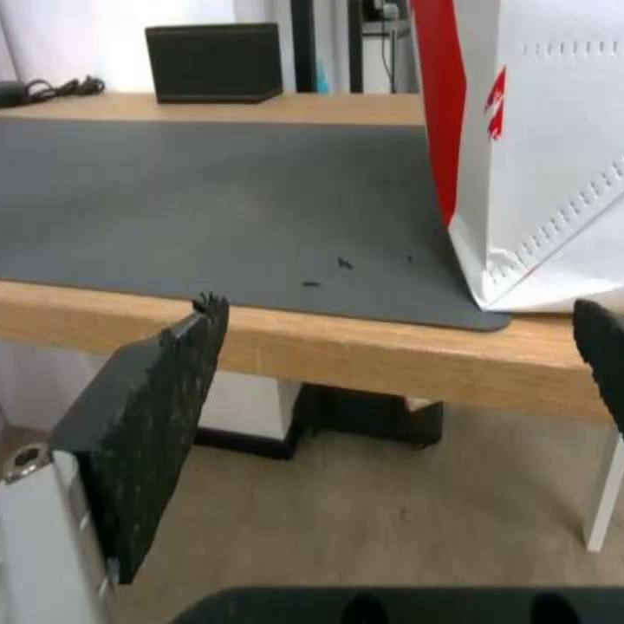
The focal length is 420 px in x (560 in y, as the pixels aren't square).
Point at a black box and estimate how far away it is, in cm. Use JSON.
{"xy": [223, 61], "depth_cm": 72.1}
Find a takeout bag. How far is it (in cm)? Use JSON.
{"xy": [607, 133], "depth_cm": 18.2}
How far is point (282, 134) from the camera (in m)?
0.559
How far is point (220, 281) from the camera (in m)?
0.262
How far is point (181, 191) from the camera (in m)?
0.394
